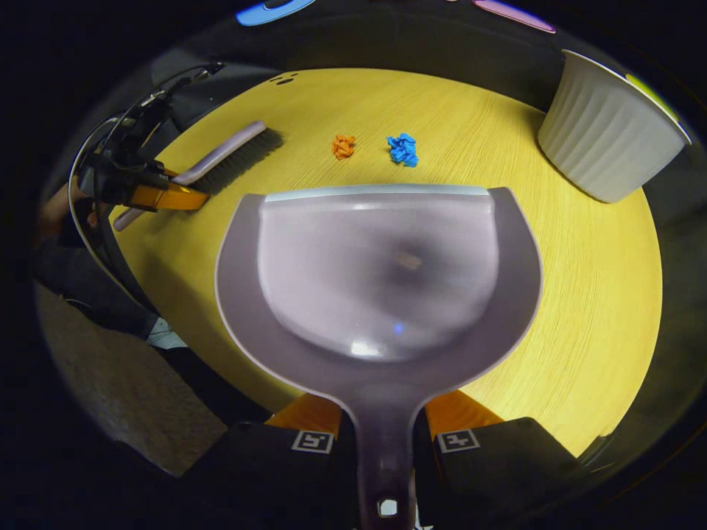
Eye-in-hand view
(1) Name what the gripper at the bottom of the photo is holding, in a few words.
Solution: A pale purple dustpan
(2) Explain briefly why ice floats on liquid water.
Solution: Ice is less dense than liquid water because its molecules spread out as they freeze.
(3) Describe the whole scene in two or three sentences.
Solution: A wrist camera looks over a yellow wood-grain table with a pale purple dustpan held in the foreground. Beyond it are a crumpled orange piece and a crumpled blue piece, with a ribbed white bin to the right. On the left, another gripper with orange fingers is at a matching brush with dark bristles.
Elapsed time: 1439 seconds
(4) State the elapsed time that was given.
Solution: 1439 seconds
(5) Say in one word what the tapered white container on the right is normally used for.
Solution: Trash
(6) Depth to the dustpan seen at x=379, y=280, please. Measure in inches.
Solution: 6.6 in
